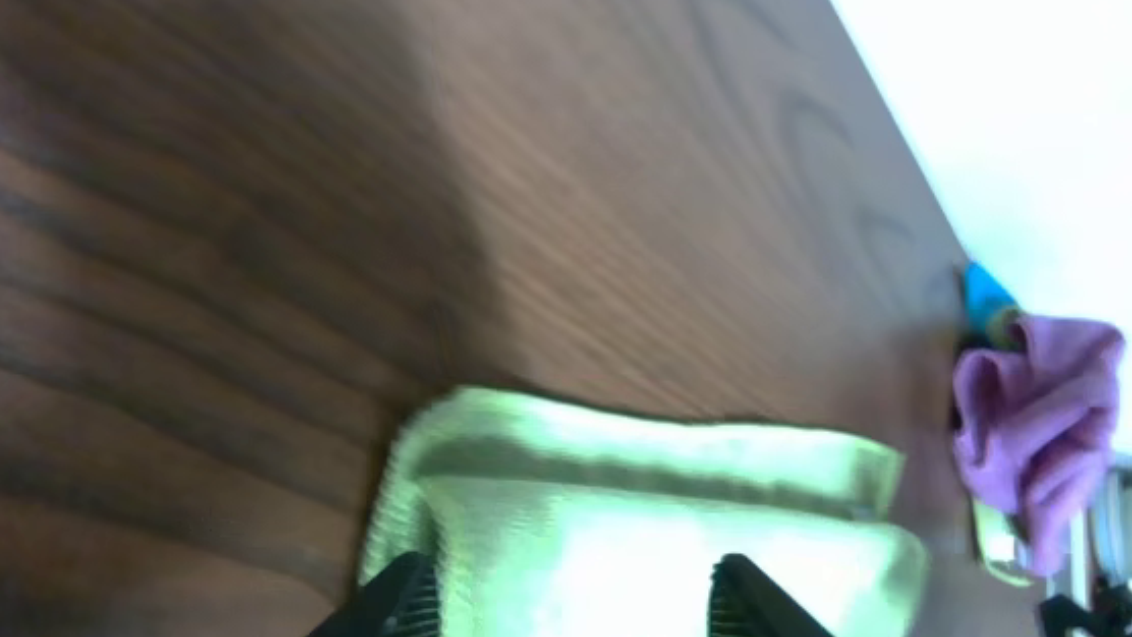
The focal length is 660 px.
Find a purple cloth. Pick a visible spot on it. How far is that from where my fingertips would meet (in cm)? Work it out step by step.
Where the fingertips would meet: pixel (560, 585), depth ≈ 9.5 cm
Purple cloth: pixel (1035, 393), depth ≈ 48.5 cm
Ahead = object depth - fingertip depth = 48.5 - 9.5 = 39.0 cm
Right of the fingertips ≈ 34.7 cm
Down from the fingertips ≈ -0.2 cm
Distance = sqrt(ahead^2 + right^2 + down^2) = sqrt(39.0^2 + 34.7^2 + (-0.2)^2) = 52.2 cm
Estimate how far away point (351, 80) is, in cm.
14.5
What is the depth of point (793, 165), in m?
0.316
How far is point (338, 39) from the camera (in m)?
0.143
